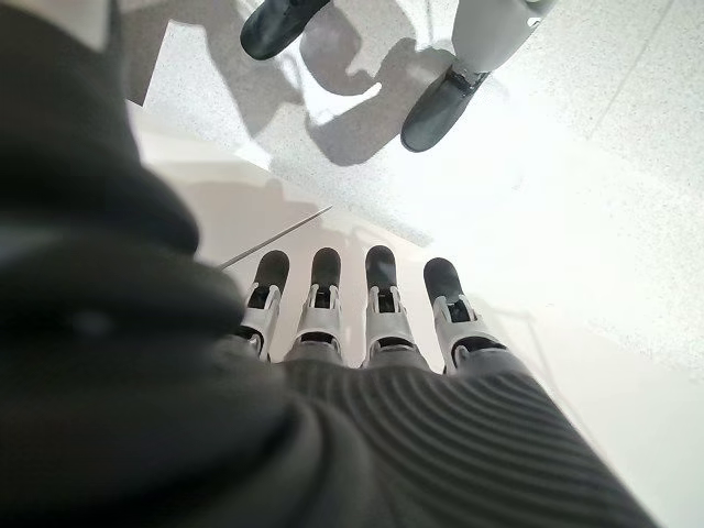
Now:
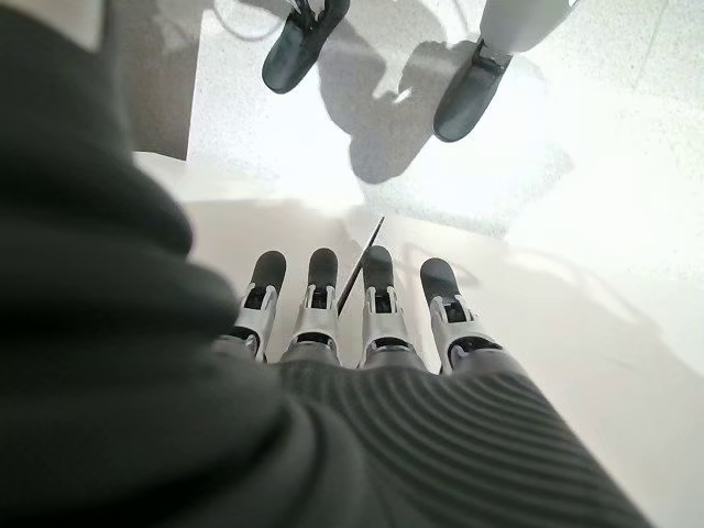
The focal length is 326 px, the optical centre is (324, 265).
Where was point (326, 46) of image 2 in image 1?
[311, 23]
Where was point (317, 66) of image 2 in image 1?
[299, 40]
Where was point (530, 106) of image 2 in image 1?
[492, 133]
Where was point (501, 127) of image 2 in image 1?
[461, 147]
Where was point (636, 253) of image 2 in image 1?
[556, 292]
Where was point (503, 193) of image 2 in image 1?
[451, 211]
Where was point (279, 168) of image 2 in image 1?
[241, 137]
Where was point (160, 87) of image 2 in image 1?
[128, 20]
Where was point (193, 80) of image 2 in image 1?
[165, 22]
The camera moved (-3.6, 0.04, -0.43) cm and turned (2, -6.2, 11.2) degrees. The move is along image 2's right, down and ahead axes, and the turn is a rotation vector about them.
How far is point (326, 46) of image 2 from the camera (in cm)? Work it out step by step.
Same point in image 1: (311, 23)
Lens distortion: small
With the camera's turn undone = (311, 23) rotated by (-2, 6.2, -11.2) degrees = (302, 45)
Parallax in x = 302 − 326 = -24 px
Pixels from centre = 302 − 324 = -22 px
Depth = (focal length × move right − pixels from centre × move ahead) ÷ parallax = (326 × (-3.6) − (-22) × (-0.43)) ÷ (-24) = (-1173.6 − 9.46) ÷ (-24) = -1183.06 ÷ (-24) = 49.3 cm
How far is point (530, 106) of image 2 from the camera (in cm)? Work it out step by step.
Same point in image 1: (492, 133)
Lens distortion: small
With the camera's turn undone = (492, 133) rotated by (-2, 6.2, -11.2) degrees = (506, 104)
Parallax in x = 506 − 530 = -24 px
Pixels from centre = 506 − 324 = 182 px
Depth = (focal length × move right − pixels from centre × move ahead) ÷ parallax = (326 × (-3.6) − 182 × (-0.43)) ÷ (-24) = (-1173.6 − (-78.26)) ÷ (-24) = -1095.34 ÷ (-24) = 45.6 cm
